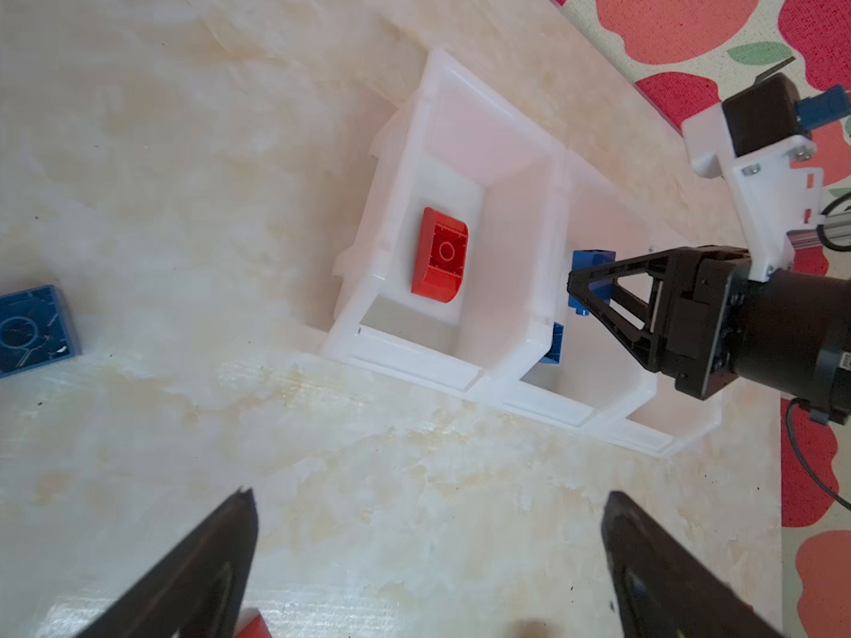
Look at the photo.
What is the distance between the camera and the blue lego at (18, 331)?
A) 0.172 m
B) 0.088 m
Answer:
A
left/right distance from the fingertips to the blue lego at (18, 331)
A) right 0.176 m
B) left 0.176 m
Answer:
B
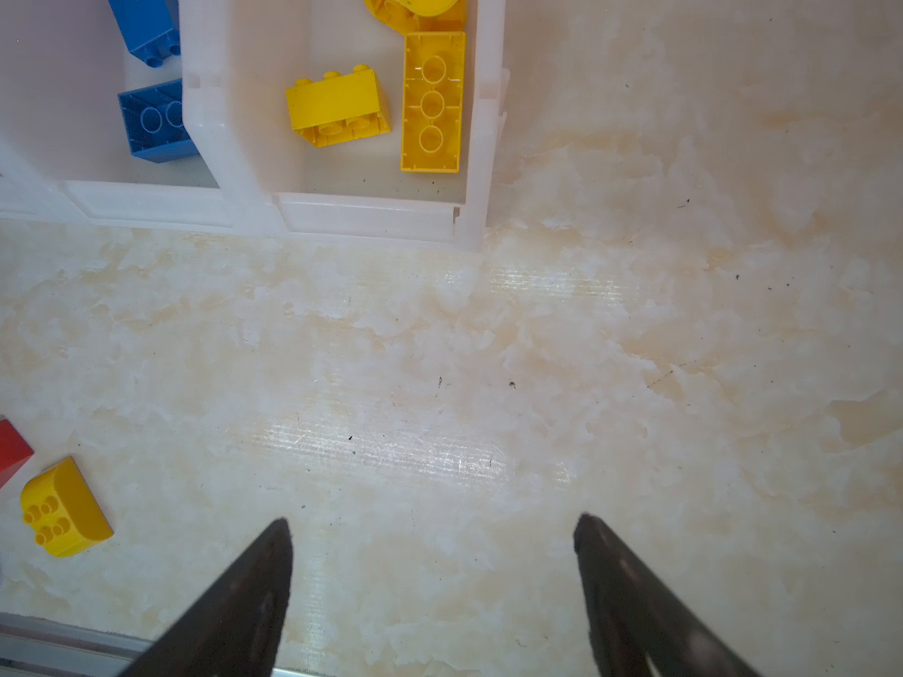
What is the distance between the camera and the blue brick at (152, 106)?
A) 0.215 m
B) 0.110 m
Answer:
A
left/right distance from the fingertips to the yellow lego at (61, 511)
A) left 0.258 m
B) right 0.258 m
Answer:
A
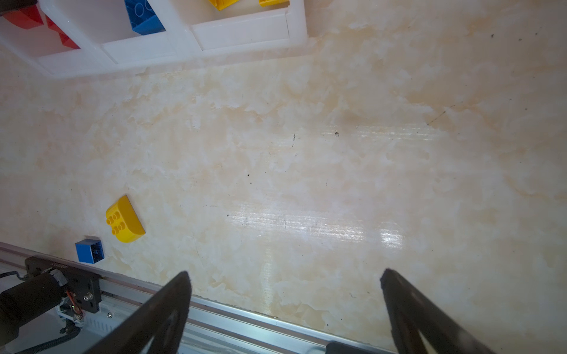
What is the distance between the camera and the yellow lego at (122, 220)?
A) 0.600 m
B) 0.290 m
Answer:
B
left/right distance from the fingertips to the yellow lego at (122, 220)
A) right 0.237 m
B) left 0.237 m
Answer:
B
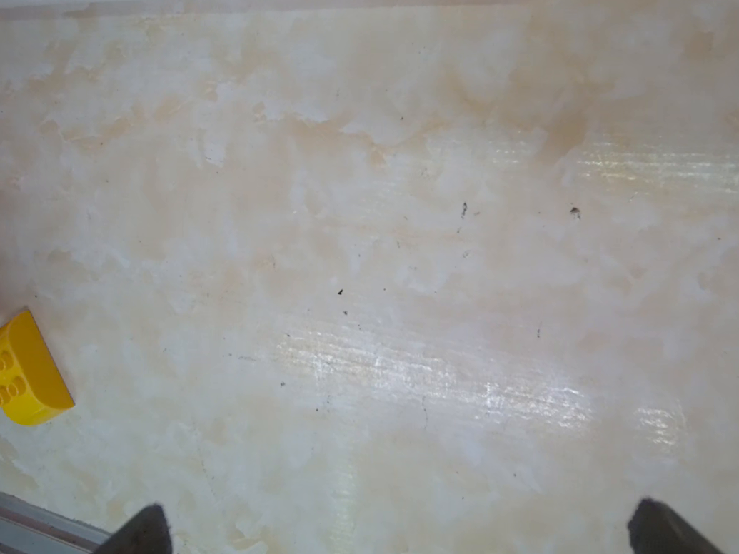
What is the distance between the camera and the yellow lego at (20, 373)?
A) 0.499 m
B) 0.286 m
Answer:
B
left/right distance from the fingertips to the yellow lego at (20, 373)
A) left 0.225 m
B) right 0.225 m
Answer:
A
